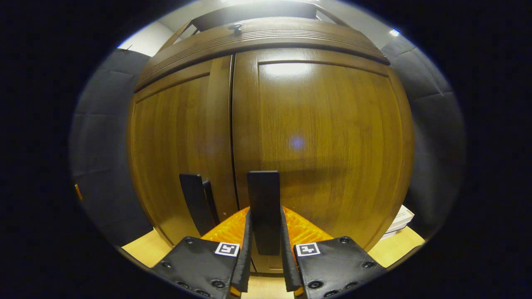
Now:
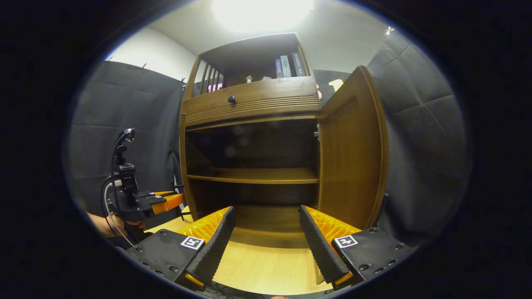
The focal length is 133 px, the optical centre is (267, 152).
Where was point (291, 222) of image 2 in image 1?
hidden
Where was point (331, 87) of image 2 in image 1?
hidden
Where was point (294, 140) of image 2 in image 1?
hidden
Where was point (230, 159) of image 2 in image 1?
hidden
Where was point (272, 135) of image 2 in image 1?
hidden
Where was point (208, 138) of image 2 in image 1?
hidden
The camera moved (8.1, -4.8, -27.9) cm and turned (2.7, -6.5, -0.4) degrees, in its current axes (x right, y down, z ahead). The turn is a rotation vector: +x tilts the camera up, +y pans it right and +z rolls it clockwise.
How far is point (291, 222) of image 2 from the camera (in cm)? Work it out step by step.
Match in image 1: hidden, so can't triangulate
Depth by eye ~ 56.2 cm
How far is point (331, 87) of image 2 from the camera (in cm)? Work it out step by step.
Match in image 1: hidden, so can't triangulate
Depth by eye ~ 98.8 cm
